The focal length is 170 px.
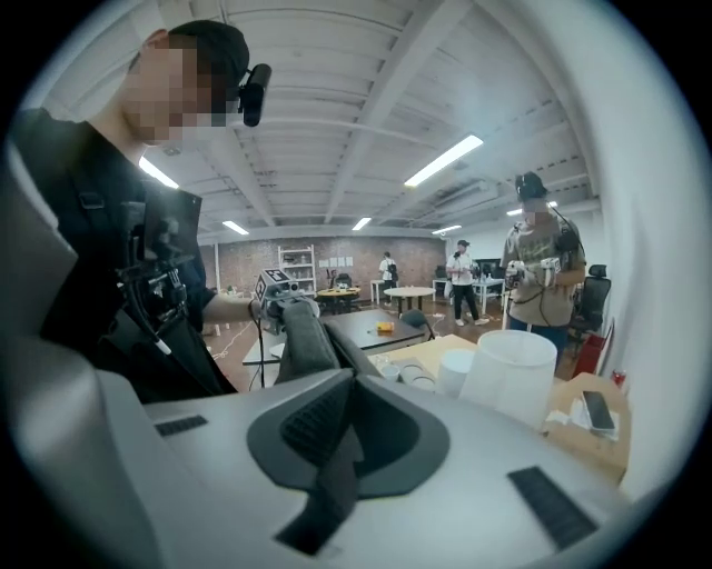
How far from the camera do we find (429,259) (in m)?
5.202

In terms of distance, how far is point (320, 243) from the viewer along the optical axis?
187.28 inches

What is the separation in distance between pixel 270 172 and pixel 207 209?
2.105 meters

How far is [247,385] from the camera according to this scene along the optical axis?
157.4 cm

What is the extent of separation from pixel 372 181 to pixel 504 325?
344.4cm

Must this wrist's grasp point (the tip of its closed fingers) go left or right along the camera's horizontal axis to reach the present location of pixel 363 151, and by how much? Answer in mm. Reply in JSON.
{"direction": "right", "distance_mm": 107}

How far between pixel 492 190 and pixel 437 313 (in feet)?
9.632

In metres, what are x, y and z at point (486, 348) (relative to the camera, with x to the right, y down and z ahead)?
(0.185, 0.094, 0.193)

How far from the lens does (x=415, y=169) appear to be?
8.512ft

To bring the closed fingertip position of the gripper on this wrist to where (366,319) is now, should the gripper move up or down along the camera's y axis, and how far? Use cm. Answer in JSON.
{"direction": "down", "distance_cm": 29.9}

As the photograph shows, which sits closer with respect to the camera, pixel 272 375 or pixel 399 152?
pixel 272 375

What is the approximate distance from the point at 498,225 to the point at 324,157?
461.7cm

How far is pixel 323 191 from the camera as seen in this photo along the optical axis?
3316 mm

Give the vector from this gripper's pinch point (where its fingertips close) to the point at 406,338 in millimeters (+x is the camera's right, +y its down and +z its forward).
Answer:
(358, 333, 990)

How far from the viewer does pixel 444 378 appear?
0.388 meters

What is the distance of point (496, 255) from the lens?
12.437 feet

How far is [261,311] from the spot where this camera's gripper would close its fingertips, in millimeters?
335

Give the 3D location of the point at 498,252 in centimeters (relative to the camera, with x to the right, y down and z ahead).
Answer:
(389.8, -80.5, 372.3)

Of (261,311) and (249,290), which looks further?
(249,290)

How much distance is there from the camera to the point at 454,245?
5003 millimetres

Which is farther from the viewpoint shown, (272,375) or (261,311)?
(272,375)

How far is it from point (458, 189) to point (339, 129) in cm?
285.5

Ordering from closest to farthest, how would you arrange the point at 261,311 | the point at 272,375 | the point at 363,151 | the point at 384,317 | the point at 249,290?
1. the point at 261,311
2. the point at 272,375
3. the point at 384,317
4. the point at 363,151
5. the point at 249,290

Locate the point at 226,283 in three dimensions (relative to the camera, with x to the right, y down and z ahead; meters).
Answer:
(-3.821, 0.047, 4.266)

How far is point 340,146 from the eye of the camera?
6.728ft

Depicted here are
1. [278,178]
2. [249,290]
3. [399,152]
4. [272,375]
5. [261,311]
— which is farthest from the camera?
[249,290]

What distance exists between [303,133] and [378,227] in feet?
11.367
